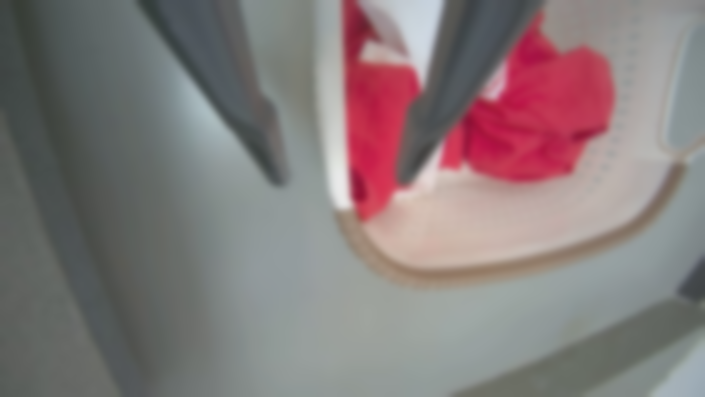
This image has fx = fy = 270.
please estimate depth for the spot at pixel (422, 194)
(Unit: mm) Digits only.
235

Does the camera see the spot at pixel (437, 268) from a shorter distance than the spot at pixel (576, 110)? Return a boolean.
true

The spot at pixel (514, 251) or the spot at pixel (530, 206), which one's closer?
spot at pixel (514, 251)

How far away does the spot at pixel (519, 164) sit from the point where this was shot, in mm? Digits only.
228

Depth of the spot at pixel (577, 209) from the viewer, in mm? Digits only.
218

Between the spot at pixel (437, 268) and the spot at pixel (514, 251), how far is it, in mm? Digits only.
59

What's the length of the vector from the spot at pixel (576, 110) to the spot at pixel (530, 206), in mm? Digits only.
82

